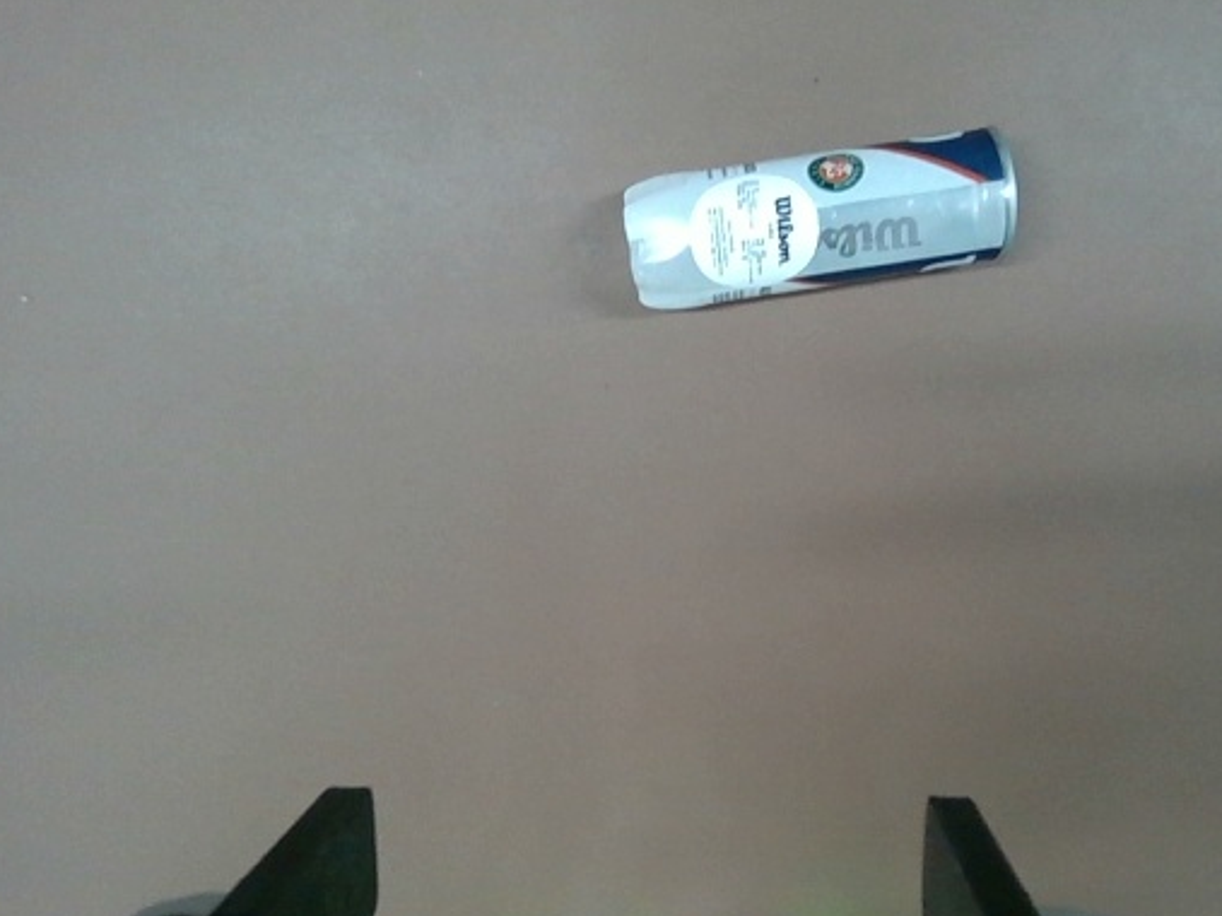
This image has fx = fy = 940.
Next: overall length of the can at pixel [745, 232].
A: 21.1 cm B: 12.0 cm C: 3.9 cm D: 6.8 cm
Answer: A: 21.1 cm
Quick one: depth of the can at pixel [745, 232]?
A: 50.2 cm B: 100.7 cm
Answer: A: 50.2 cm
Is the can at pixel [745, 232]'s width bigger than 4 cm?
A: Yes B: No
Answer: A: Yes
